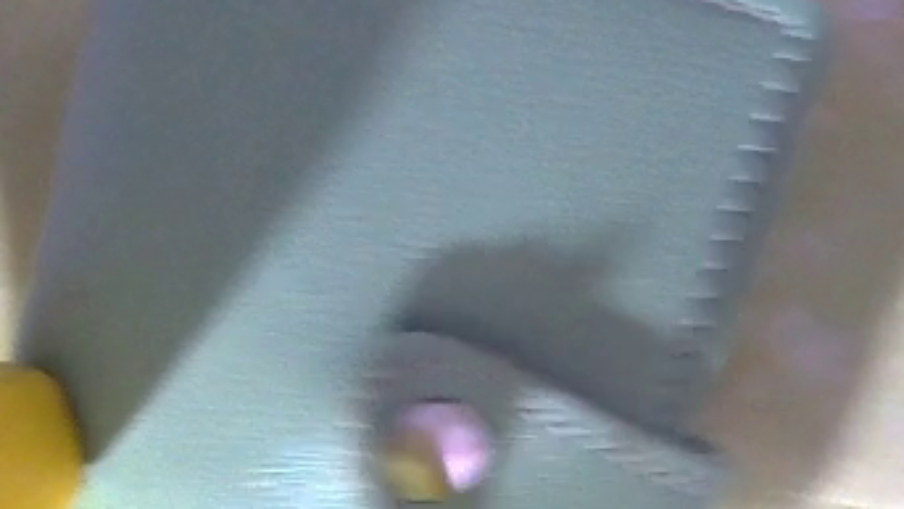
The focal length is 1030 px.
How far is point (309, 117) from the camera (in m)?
0.104
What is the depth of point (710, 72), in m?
0.103
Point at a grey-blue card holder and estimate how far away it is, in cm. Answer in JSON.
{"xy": [412, 135], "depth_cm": 10.2}
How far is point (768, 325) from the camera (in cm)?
11.6
